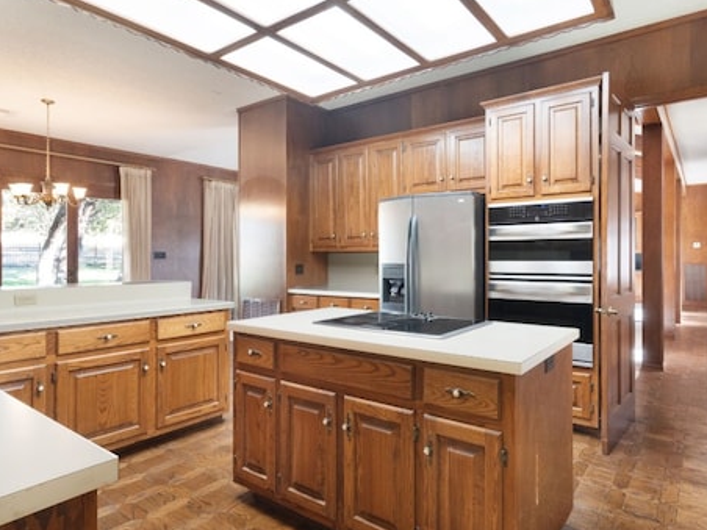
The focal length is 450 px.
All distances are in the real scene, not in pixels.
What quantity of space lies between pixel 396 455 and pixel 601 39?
326 centimetres

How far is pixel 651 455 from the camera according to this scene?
2620 mm

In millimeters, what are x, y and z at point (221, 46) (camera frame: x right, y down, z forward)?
(-732, -1238, 2592)

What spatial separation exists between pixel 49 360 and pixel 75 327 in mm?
204

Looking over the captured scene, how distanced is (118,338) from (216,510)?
1.22 m

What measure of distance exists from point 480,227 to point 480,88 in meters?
1.41

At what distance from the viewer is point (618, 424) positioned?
286cm

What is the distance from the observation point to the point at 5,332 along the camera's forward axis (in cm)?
250

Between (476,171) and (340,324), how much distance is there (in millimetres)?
2086

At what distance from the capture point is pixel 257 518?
86.4 inches

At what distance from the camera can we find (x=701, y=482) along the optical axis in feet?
7.48

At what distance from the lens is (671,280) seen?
6651 mm

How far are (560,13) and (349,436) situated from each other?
2.18 meters

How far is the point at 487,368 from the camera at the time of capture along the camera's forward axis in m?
1.40

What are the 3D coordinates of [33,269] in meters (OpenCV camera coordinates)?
(-3.99, 0.05, 6.13)

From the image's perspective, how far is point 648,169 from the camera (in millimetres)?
4593

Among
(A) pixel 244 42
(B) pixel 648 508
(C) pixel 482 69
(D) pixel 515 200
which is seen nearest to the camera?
(B) pixel 648 508

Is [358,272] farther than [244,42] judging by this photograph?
Yes

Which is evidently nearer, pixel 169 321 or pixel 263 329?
pixel 263 329

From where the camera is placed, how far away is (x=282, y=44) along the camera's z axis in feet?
8.36

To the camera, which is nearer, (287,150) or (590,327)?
(590,327)

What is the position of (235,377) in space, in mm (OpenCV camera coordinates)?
(-557, 541, 2268)

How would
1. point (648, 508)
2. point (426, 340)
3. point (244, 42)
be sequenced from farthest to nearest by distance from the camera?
point (244, 42) → point (648, 508) → point (426, 340)
